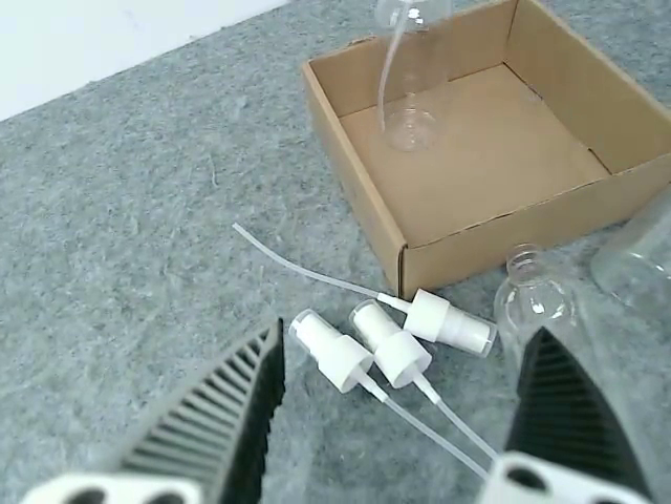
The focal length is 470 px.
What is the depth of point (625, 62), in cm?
36.6
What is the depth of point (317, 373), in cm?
25.5
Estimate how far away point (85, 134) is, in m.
0.410
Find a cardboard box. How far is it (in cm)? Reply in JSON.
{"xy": [524, 225], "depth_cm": 24.6}
